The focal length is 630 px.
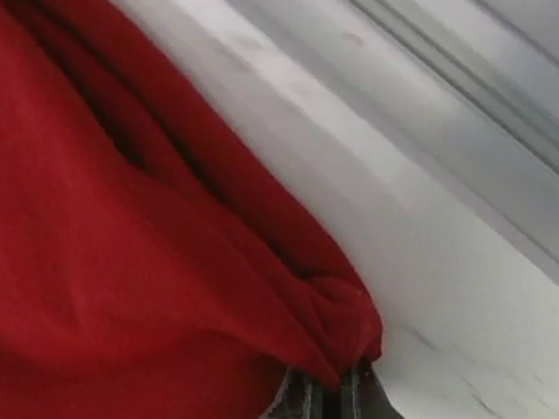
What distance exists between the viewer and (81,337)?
6.48 inches

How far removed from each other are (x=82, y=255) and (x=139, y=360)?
3.0 cm

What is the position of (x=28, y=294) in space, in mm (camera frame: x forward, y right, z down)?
(171, -66, 23)

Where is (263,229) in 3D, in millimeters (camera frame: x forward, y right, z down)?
(152, -4, 5)

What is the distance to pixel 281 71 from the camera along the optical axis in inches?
6.09

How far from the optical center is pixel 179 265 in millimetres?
147

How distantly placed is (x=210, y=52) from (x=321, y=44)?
30 mm

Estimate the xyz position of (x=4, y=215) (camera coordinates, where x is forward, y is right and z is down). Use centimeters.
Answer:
(17.2, -7.1, 0.2)

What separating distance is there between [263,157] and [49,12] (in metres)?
0.068

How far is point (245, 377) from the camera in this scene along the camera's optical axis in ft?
0.498

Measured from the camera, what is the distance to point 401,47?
0.143 metres

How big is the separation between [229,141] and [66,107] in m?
0.040

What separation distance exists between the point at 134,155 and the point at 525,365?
0.105 meters

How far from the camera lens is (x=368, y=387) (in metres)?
0.114

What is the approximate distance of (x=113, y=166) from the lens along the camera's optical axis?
156mm

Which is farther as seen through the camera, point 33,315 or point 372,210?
point 33,315

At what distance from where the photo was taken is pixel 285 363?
13.8 cm

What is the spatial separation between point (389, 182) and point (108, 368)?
88 mm

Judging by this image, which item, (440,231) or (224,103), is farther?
(224,103)

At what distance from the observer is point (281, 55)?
6.08 inches
